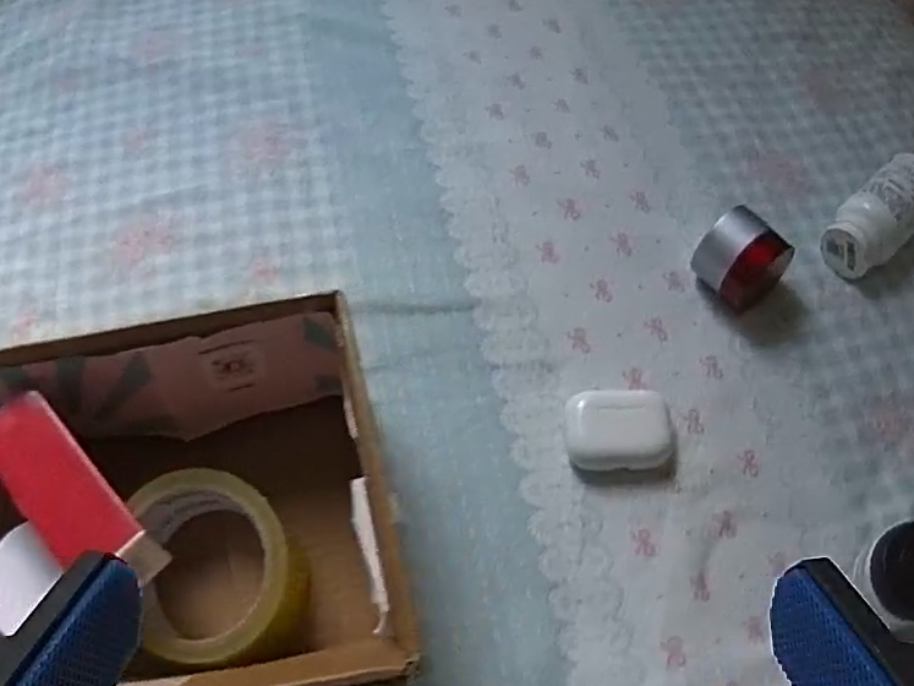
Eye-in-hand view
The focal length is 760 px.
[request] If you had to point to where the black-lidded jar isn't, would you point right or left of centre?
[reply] left
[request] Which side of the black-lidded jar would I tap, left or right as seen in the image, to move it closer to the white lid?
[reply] right
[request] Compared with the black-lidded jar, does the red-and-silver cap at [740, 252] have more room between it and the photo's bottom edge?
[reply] yes
